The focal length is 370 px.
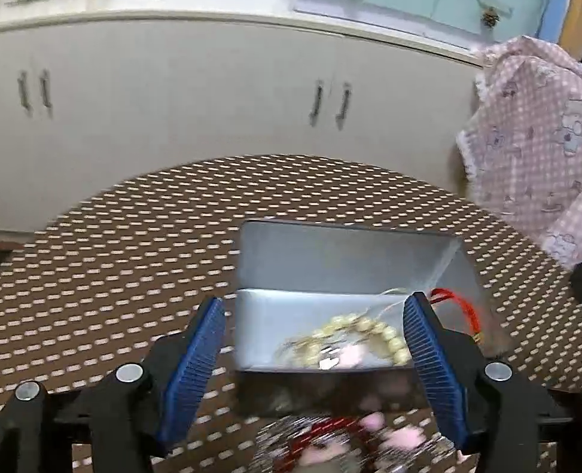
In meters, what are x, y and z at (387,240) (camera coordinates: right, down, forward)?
(0.059, 0.003, 0.223)

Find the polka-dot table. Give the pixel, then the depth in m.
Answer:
[103,269], 0.242 m

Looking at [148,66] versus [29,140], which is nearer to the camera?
[148,66]

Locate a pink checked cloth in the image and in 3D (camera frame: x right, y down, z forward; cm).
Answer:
[581,173], at (60.4, -12.0, 59.2)

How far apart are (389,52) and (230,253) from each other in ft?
2.342

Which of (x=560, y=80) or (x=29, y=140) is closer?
(x=560, y=80)

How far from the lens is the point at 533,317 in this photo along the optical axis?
0.264 metres

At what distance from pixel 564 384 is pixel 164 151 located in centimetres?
90.9

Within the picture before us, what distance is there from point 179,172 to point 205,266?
0.391 ft

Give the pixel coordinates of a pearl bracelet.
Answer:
(366, 332)

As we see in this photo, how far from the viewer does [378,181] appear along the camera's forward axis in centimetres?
38.0

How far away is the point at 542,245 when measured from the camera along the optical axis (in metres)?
0.636

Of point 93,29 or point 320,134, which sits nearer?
point 93,29

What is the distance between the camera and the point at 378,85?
825 millimetres

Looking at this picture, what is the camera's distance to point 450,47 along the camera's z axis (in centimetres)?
80.2

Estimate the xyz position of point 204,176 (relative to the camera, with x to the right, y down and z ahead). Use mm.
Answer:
(-81, -55, 338)

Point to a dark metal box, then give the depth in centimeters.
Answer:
[348,257], 23.2 centimeters

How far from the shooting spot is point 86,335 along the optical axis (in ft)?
0.667

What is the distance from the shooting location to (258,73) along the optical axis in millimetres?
776

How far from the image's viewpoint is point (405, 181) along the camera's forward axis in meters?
0.387

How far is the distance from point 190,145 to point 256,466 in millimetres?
821

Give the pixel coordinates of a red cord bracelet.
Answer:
(456, 305)
